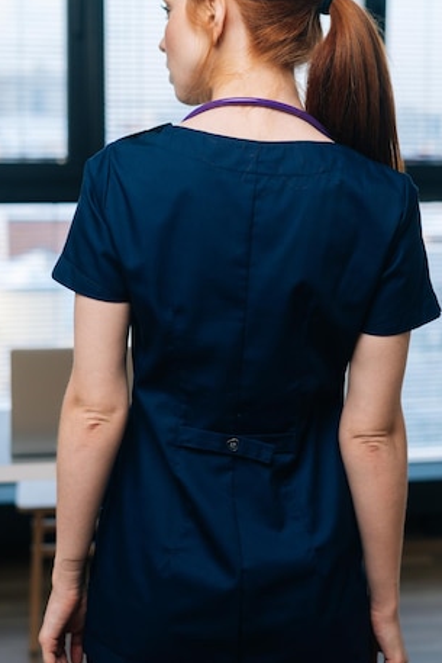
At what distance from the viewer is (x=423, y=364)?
4.18m

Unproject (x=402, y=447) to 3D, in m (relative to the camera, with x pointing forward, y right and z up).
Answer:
(1.39, 0.21, -0.13)

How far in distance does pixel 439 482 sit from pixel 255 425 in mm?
2875

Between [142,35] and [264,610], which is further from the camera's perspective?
[142,35]

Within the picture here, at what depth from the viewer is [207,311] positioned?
127 centimetres

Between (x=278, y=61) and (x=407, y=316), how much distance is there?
31 centimetres

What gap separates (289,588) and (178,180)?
460 mm

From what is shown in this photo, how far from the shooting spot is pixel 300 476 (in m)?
1.33

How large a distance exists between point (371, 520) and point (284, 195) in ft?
1.28

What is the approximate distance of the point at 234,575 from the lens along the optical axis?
51.6 inches

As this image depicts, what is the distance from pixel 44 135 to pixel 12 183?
185 millimetres

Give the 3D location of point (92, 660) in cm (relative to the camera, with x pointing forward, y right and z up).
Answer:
(139, -15, -38)

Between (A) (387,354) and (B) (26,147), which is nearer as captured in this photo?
(A) (387,354)

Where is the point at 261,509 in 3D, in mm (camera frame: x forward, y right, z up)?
(1310, 44, -194)

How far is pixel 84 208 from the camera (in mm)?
1296

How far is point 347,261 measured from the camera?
1284 millimetres

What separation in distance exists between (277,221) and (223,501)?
1.01ft

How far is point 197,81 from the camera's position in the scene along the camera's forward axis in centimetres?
132

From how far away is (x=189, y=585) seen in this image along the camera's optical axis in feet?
4.32

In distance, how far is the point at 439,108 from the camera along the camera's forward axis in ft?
13.4

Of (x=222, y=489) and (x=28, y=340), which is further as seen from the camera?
(x=28, y=340)
